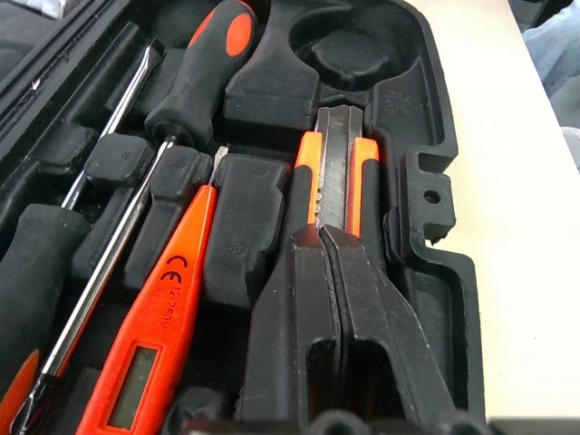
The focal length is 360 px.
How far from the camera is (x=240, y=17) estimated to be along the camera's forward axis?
0.509ft

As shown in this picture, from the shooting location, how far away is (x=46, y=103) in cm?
11.7

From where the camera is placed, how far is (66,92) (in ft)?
0.41

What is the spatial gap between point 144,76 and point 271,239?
91 mm

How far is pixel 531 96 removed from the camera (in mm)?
178

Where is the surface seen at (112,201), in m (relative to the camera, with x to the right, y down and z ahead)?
(-0.053, -0.005, 0.106)

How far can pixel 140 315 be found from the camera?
83mm

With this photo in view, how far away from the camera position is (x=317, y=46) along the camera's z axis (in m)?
0.16

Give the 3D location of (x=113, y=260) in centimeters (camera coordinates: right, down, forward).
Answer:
(-4.9, 1.1, 9.8)

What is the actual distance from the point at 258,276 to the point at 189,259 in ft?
0.06

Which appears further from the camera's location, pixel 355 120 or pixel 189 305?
pixel 355 120

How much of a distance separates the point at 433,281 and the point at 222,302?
0.06m

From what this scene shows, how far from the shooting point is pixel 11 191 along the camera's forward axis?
0.10m

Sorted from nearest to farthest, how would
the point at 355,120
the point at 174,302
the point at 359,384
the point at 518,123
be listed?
the point at 359,384, the point at 174,302, the point at 355,120, the point at 518,123

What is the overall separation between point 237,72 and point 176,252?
0.262 ft

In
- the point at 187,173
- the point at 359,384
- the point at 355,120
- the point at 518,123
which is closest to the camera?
the point at 359,384

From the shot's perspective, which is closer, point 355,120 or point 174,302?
point 174,302

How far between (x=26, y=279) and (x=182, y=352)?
45 mm

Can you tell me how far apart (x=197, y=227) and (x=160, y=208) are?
1.4 centimetres

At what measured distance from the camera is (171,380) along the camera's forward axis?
80 mm

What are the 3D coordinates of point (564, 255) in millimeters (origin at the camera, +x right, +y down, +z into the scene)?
(100, 13, 128)

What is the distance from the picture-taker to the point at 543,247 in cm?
13.0

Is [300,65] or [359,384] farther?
[300,65]
